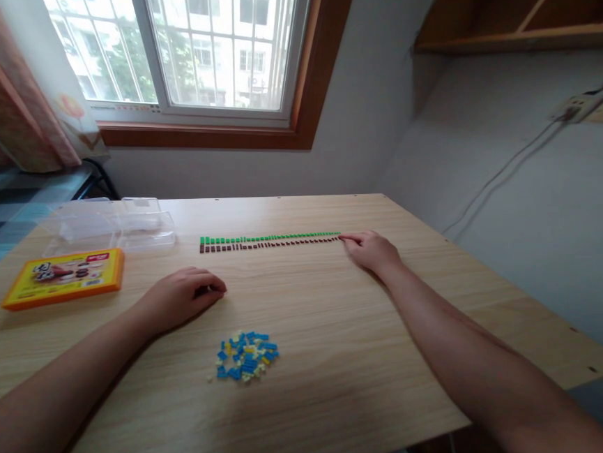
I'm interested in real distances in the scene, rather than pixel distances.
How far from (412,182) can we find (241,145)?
2.957ft

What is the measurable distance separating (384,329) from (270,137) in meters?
1.074

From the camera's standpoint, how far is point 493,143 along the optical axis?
0.942 metres

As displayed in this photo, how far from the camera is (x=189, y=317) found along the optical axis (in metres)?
0.289

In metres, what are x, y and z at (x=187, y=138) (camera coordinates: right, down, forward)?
(-0.505, -0.520, 0.914)

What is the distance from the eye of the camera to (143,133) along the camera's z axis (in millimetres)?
827

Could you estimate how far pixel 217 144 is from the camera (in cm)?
100.5

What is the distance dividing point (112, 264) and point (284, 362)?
320 millimetres

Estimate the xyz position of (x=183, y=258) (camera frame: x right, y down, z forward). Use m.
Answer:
(-0.222, 0.081, 0.397)

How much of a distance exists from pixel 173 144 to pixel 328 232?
2.986 feet

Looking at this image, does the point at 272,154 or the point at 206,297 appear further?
the point at 272,154

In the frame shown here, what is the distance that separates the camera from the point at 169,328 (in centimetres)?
26.8

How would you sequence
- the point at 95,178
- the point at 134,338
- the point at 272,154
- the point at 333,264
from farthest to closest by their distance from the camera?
the point at 272,154 → the point at 95,178 → the point at 333,264 → the point at 134,338

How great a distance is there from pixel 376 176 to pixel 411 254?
0.930 metres

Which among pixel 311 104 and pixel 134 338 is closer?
pixel 134 338

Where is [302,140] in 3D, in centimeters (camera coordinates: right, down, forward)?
(0.2, -57.1, 110.9)

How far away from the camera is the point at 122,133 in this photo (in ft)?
2.618

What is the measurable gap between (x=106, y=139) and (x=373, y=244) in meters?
1.107

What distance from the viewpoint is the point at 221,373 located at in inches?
10.18

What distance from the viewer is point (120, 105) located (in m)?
0.820

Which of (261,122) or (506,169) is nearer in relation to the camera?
(506,169)

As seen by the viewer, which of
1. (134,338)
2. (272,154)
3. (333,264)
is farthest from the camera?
(272,154)

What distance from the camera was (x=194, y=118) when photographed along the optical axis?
2.929ft
